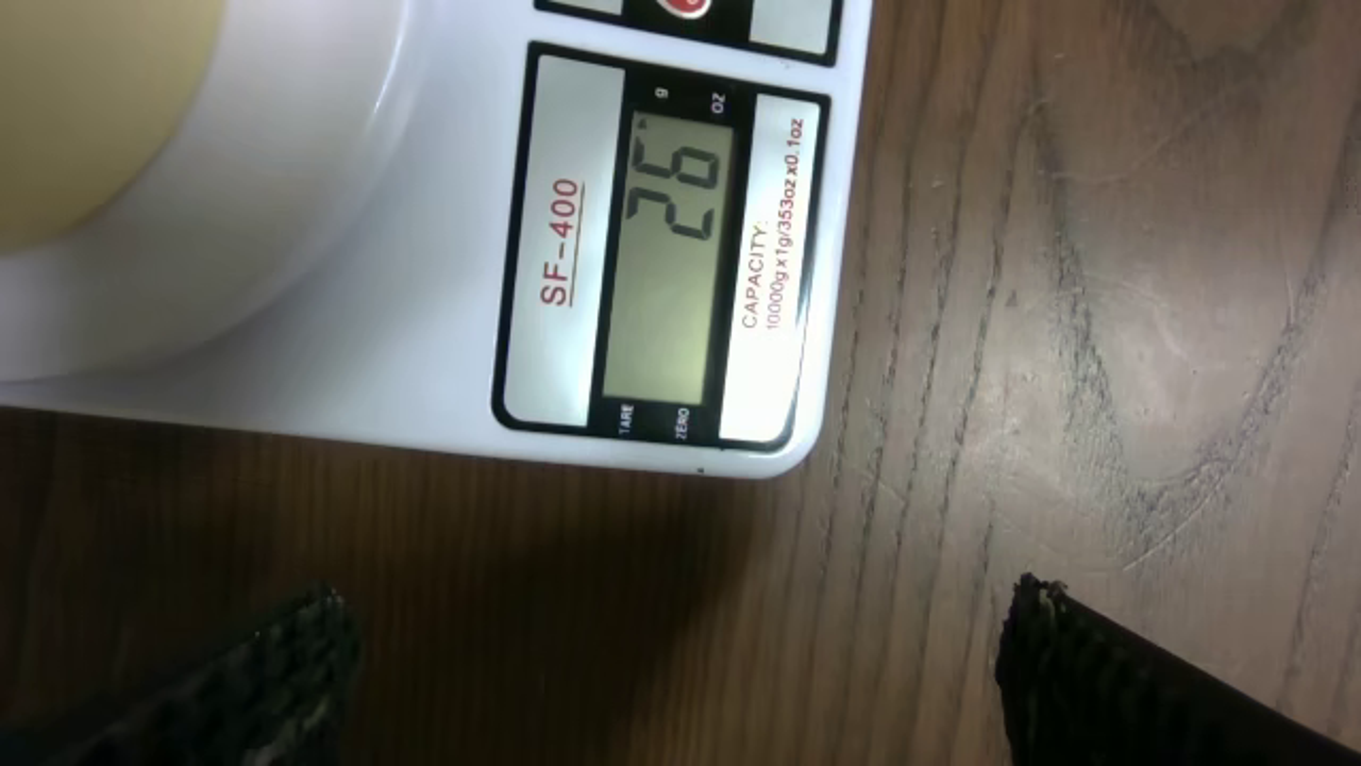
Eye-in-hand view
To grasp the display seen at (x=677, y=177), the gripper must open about 1.9 centimetres.
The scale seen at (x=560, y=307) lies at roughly 12.5 centimetres from the camera.
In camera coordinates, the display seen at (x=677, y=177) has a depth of 12.7 centimetres.
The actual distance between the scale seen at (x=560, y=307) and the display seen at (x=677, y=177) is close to 3.2 centimetres.
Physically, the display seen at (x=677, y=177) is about 5.2 centimetres in length.
